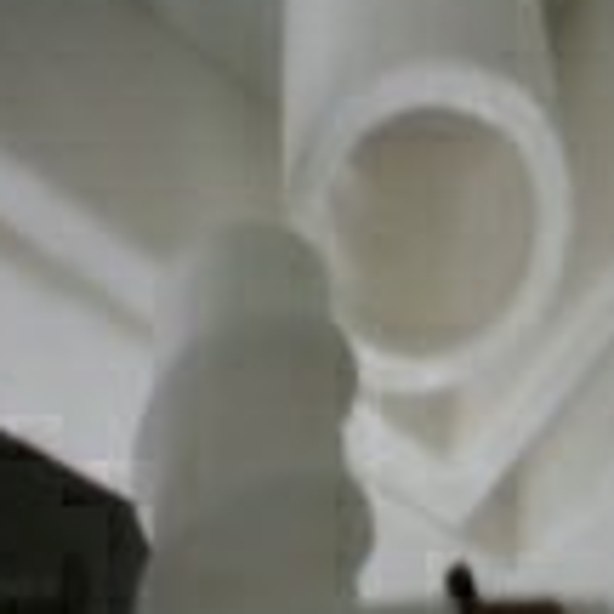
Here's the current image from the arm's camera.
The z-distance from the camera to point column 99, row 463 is 13.3 centimeters.
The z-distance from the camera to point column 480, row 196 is 12.0 centimeters.
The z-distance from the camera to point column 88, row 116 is 11.8 centimeters.
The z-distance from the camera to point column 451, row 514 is 14.0 centimeters.
